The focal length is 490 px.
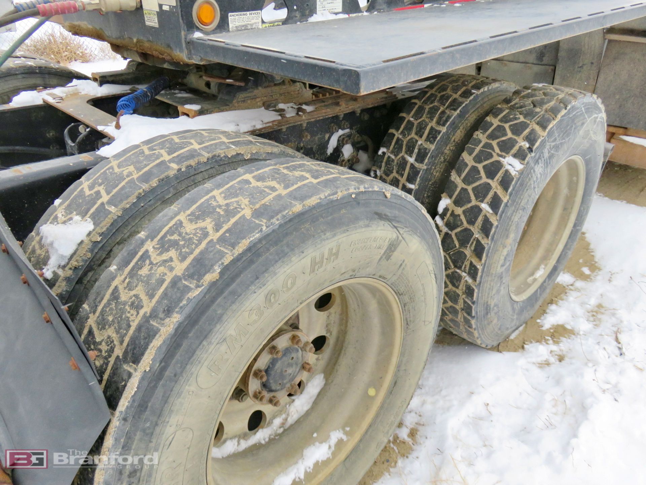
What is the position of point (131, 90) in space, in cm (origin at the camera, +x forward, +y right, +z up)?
(262, -103, 82)

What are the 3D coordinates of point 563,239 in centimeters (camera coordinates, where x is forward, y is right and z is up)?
(278, 137, 2)

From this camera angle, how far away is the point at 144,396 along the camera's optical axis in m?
1.05

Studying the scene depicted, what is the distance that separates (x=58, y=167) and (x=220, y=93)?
0.73m

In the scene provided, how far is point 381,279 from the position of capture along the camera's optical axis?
1510 millimetres

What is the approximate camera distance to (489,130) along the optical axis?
2.08m

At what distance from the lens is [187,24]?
1678 mm

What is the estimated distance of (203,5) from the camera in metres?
1.68

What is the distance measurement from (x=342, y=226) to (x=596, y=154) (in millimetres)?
1937

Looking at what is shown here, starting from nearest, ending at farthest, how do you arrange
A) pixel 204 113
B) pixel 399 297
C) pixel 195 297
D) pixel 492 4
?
pixel 195 297, pixel 399 297, pixel 204 113, pixel 492 4

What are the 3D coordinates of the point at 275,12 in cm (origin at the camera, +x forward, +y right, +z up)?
(188, -18, 89)

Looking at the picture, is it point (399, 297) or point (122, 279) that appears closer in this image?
point (122, 279)

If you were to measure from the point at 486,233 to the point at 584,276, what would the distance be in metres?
1.69

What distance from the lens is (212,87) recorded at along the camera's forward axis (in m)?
2.13

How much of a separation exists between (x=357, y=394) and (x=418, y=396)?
23.2 inches

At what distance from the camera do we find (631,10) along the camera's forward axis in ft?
7.57

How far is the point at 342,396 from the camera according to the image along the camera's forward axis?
193 centimetres

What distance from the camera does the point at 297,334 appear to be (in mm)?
1654

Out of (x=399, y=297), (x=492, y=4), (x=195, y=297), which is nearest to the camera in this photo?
(x=195, y=297)

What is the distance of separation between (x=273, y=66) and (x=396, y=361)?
1124 mm

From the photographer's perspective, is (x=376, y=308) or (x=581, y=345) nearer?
(x=376, y=308)

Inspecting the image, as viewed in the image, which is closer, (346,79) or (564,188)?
(346,79)

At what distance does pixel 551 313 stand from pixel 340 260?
6.92 feet
